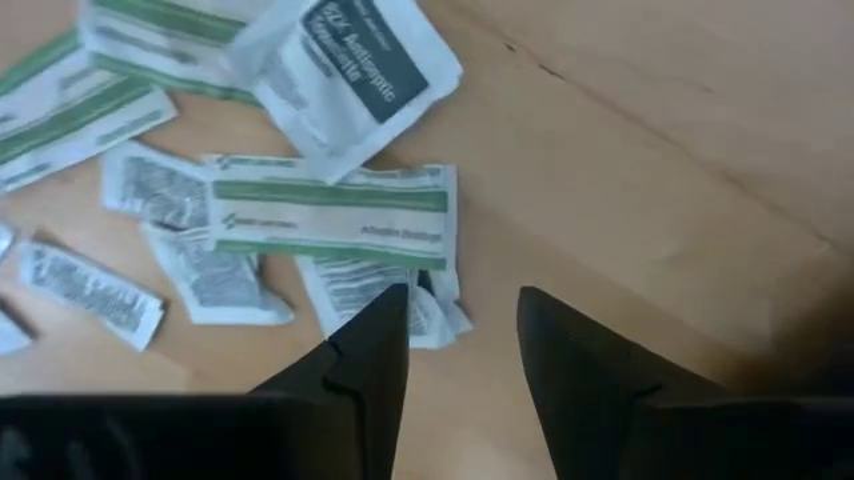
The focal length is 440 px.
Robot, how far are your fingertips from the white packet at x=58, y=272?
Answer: 18.0 cm
